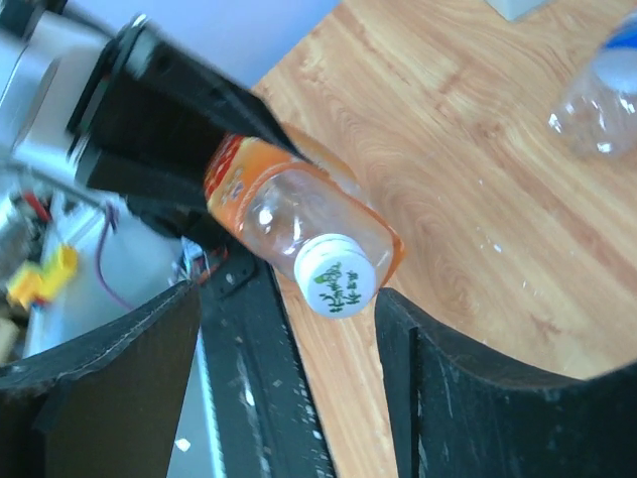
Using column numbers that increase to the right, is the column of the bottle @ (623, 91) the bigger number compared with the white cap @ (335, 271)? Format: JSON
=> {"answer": "yes"}
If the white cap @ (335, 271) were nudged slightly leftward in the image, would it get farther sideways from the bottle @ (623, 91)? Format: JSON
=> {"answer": "yes"}
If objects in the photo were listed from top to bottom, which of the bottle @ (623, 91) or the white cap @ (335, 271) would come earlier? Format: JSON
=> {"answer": "the bottle"}
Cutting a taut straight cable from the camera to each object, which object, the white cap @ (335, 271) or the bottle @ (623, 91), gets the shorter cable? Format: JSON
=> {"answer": "the white cap"}
